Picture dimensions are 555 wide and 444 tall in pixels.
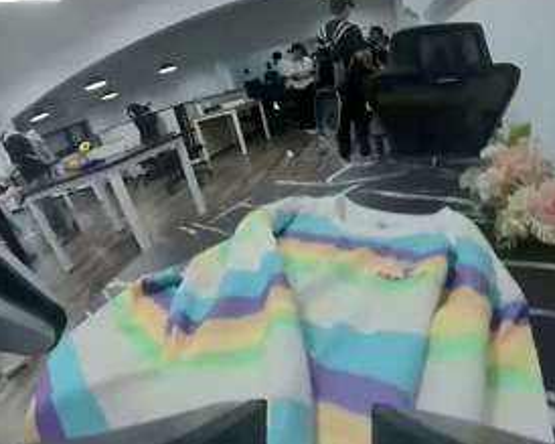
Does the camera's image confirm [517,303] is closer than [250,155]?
Yes

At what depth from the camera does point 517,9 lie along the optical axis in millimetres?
1023

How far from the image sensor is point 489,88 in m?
0.811

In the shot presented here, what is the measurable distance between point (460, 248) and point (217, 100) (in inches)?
207.08

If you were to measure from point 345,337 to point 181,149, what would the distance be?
2438 millimetres

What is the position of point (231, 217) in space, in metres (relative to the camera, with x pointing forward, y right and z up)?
(0.527, -0.078, 0.008)

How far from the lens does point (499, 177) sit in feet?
0.965

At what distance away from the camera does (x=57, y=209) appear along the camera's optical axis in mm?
3272

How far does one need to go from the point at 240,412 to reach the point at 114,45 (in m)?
5.451

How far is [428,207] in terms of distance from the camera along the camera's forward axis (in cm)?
39.0

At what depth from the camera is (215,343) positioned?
0.784 feet

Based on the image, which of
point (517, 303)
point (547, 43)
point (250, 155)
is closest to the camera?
point (517, 303)

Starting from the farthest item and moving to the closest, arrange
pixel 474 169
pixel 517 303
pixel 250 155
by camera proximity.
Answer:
pixel 250 155 > pixel 474 169 > pixel 517 303

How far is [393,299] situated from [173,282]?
265mm

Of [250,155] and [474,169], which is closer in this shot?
[474,169]

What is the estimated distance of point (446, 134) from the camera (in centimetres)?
101.6

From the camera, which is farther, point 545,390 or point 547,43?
point 547,43

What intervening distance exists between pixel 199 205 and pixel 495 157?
2.505 m

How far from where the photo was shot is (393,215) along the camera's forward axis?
0.378m

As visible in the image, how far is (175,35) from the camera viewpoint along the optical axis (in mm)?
4375

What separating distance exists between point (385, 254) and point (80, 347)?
34.7 cm

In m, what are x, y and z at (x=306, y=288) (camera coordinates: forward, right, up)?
(0.282, 0.027, -0.063)

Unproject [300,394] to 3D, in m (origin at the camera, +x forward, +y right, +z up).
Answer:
(0.161, 0.012, -0.100)
